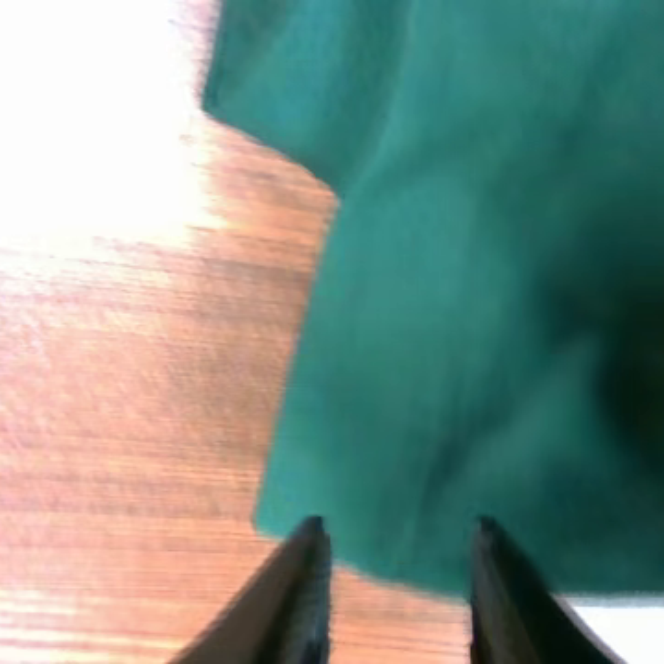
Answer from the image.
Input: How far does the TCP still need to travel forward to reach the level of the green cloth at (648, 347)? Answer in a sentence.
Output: Counting only the direction the gripper points, the green cloth at (648, 347) is ahead of the jaw tips by 80mm.
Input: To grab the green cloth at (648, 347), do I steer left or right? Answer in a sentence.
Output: In the photo, the green cloth at (648, 347) is found to the right of the gripper.
